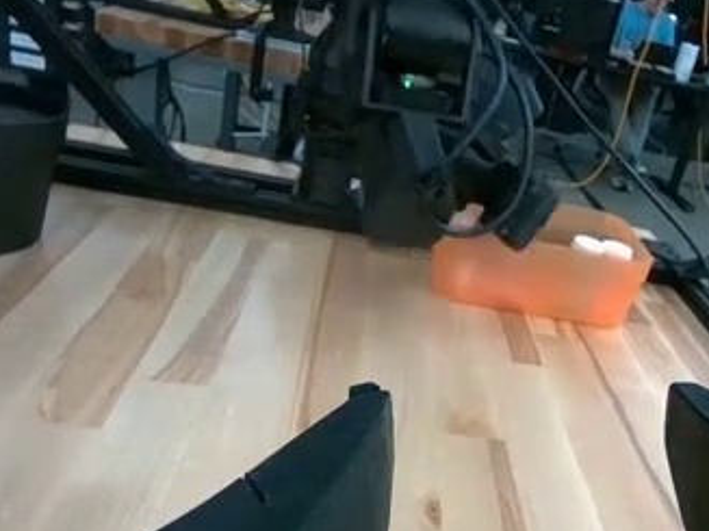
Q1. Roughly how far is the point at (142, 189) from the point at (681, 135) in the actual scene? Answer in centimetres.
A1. 445.7

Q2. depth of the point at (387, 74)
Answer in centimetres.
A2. 47.2

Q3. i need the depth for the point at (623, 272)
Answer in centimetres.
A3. 55.2

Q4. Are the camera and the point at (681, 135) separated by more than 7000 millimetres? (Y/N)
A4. N

